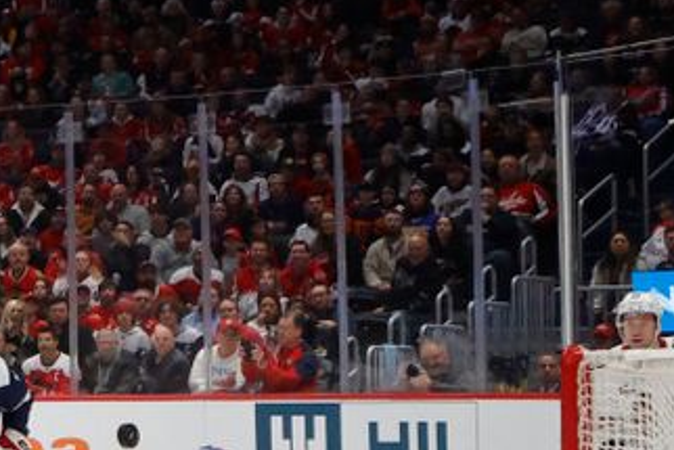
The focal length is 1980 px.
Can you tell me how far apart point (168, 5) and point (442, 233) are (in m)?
7.28

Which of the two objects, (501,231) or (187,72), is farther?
(187,72)

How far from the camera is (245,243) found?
10055 millimetres

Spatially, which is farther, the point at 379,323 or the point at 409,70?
the point at 409,70

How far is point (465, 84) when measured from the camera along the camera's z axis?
9.68 meters

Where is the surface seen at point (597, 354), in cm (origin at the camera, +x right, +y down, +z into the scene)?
(67, 34, 519)

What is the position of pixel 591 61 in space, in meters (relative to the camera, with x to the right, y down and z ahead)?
(1.19, -0.77, 9.47)

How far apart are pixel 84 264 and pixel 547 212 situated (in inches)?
97.4

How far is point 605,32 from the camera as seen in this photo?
1483 centimetres

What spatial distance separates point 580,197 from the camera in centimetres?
936

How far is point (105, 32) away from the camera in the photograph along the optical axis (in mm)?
16470

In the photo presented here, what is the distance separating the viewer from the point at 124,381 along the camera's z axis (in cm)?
1042

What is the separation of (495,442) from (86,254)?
2.34 metres

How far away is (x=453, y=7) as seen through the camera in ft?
51.6

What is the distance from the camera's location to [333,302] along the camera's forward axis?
992 centimetres

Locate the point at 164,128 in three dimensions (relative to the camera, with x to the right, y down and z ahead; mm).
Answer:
(-895, -501, 10250)

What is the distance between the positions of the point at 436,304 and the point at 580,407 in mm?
4681

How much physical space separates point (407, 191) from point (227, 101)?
1093mm

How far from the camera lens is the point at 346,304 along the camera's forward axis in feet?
32.5

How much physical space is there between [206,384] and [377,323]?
1.02 meters
